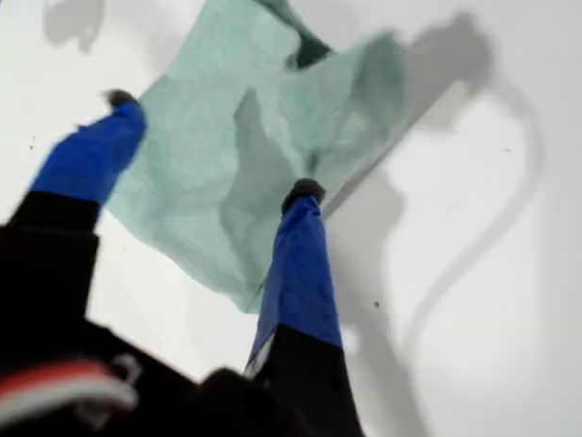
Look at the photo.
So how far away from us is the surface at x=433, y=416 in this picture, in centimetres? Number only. 26.5
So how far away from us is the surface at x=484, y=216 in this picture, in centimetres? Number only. 24.2
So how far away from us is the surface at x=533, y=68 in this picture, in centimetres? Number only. 22.6
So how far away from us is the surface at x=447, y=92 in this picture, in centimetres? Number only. 24.0
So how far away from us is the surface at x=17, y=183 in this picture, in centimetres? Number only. 38.2
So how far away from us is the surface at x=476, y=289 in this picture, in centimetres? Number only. 24.8
